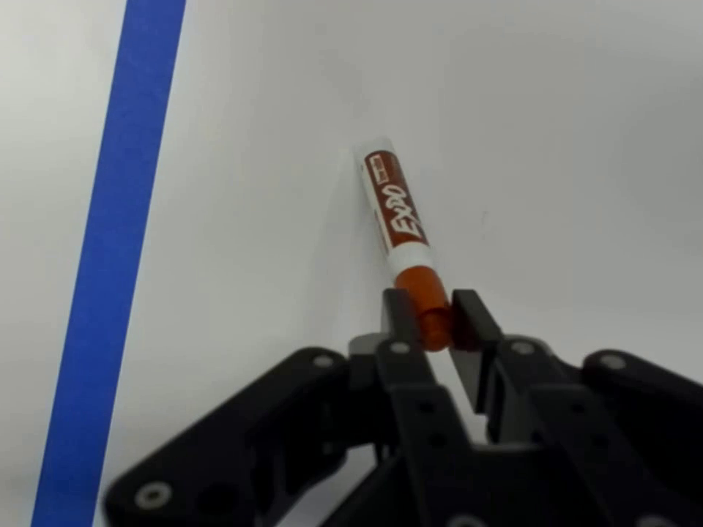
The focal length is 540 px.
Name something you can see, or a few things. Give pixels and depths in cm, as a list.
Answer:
- orange cap (421, 285): 17.6 cm
- barrel (398, 197): 21.4 cm

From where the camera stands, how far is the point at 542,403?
0.329 ft

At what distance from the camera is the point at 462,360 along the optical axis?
15.0 cm

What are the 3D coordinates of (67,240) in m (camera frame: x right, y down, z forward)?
(-0.118, -0.010, 0.219)

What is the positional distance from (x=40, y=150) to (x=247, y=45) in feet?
0.324

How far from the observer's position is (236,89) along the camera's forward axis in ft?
0.784

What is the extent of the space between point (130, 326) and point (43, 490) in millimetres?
75

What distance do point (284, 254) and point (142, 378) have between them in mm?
82

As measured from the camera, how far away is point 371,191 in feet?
0.735

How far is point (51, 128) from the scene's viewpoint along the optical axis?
0.217 meters

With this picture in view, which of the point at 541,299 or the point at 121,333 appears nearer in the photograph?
the point at 121,333

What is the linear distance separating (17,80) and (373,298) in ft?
0.584

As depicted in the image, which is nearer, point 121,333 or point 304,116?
point 121,333

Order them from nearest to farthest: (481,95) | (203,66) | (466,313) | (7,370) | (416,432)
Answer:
(416,432), (466,313), (7,370), (203,66), (481,95)

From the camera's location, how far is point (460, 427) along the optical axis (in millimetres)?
93

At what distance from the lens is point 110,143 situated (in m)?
0.224

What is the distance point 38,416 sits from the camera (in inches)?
8.51

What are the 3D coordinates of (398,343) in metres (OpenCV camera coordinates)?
(0.011, 0.019, 0.129)
